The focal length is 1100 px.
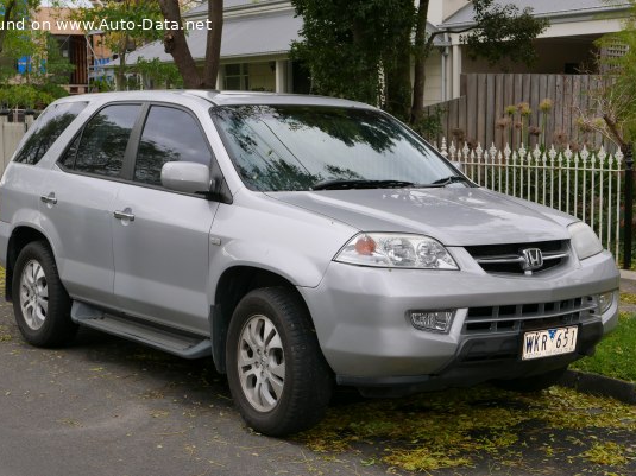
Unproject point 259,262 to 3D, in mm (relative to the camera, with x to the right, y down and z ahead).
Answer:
(-302, 129, 5713)

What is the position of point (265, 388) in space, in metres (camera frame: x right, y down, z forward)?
(-0.27, 0.79, 5.78)

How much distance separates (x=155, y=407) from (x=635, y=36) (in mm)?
9048

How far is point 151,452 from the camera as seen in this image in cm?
554

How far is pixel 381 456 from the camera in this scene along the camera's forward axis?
549 cm

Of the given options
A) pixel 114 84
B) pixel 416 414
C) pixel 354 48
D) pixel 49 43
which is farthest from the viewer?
pixel 49 43

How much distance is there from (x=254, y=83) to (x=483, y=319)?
956 inches

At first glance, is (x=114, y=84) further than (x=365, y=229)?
Yes

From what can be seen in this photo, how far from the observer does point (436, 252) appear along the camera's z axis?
212 inches

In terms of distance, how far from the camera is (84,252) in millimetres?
7303

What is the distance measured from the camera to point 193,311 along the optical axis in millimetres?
6301

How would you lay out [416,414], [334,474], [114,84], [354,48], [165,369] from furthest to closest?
[114,84], [354,48], [165,369], [416,414], [334,474]

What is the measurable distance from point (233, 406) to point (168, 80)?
18.4 m

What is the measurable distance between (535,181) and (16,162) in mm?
6130

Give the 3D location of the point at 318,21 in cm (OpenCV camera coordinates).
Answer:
(0, -288, 1466)

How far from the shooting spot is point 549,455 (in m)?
5.57

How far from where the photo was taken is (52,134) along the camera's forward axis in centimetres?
809

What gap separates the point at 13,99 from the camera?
71.1ft

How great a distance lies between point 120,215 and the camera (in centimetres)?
688

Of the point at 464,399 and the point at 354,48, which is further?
the point at 354,48

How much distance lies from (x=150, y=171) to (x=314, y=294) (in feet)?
6.50

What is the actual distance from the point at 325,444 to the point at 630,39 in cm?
907

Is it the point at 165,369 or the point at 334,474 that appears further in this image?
the point at 165,369
